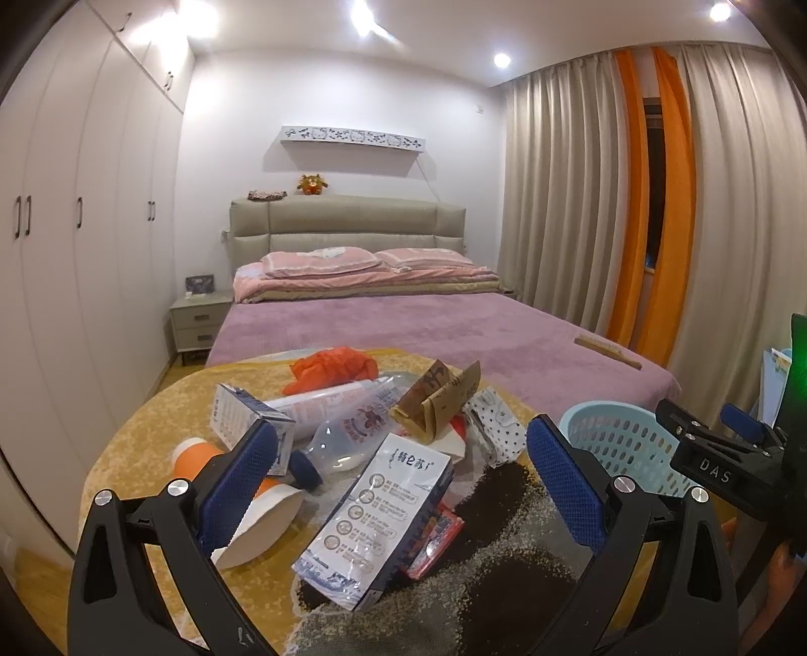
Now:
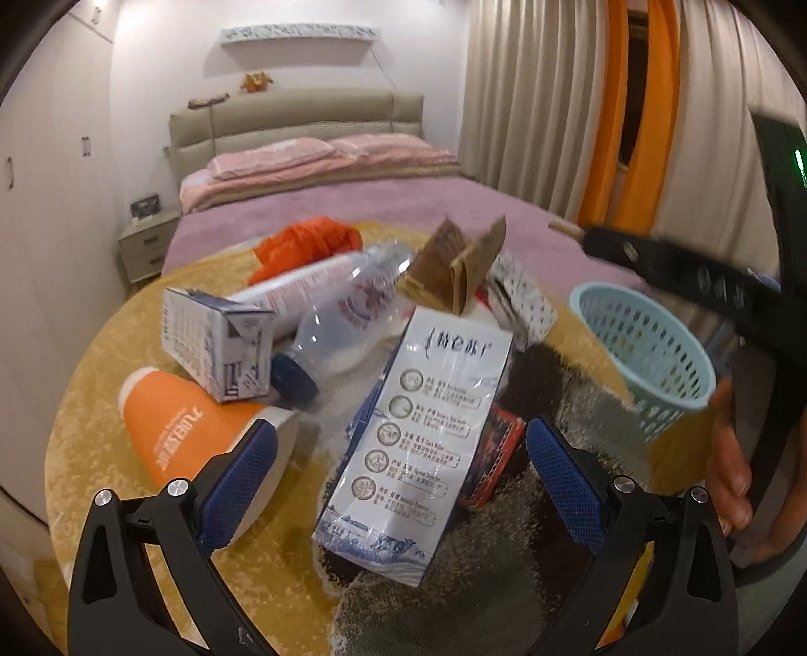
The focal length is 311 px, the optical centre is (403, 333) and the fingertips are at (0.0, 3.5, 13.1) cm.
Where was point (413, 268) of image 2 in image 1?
[402, 401]
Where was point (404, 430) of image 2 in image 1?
[365, 511]
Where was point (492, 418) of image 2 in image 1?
[436, 514]
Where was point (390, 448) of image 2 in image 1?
[354, 521]
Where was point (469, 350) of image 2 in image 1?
[417, 466]
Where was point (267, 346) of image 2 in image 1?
[288, 444]
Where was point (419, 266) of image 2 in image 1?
[407, 399]
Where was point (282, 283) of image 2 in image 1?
[307, 399]
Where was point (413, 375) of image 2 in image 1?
[378, 478]
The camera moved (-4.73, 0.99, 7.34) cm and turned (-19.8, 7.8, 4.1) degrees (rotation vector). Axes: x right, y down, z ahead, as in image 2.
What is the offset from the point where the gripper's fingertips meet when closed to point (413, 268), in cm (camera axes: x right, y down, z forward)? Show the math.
Match in image 1: (402, 401)
Lens distortion: small
Without the rotation = (402, 401) rotated by (19.8, -7.8, -4.1) degrees = (360, 294)
Shift in x = 360 - 413 = -53 px
Pixels from centre = 360 - 403 = -43 px
Depth = (focal length * move right - pixels from centre * move ahead) / shift = (311 * (-4.73) - (-43) * 7.34) / (-53) = (-1471.03 - (-315.62)) / (-53) = -1155.41 / (-53) = 21.8 cm
Right of the camera = (x - centre x) * depth / focal length = (413 - 403) * 21.8 / 311 = 0.7 cm
Down from the camera = (y - centre y) * depth / focal length = (268 - 333) * 21.8 / 311 = -4.6 cm
From the fingertips = (right, down, depth) - fingertips = (0.7, -4.6, 21.8) - (0.0, 3.5, 13.1) = (0.7, -8.1, 8.7) cm
Would closing now pinch that exact spot? no
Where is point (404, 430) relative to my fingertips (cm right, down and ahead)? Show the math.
Match in image 1: (365, 511)
Lens distortion: significant, but it mostly cancels in the depth
Without the rotation = (365, 511) rotated by (19.8, -7.8, -4.1) degrees = (336, 393)
Shift in x = 336 - 404 = -68 px
Pixels from centre = 336 - 403 = -67 px
Depth = (focal length * move right - pixels from centre * move ahead) / shift = (311 * (-4.73) - (-67) * 7.34) / (-68) = (-1471.03 - (-491.78)) / (-68) = -979.25 / (-68) = 14.4 cm
Right of the camera = (x - centre x) * depth / focal length = (404 - 403) * 14.4 / 311 = 0.0 cm
Down from the camera = (y - centre y) * depth / focal length = (430 - 333) * 14.4 / 311 = 4.5 cm
From the fingertips = (right, down, depth) - fingertips = (0.0, 4.5, 14.4) - (0.0, 3.5, 13.1) = (0.0, 1.0, 1.3) cm
Would closing now pinch that exact spot? maybe
